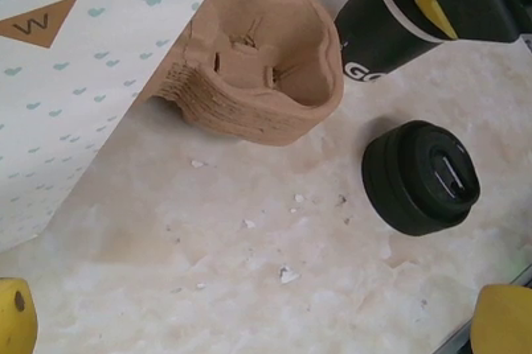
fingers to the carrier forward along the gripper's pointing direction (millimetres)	269
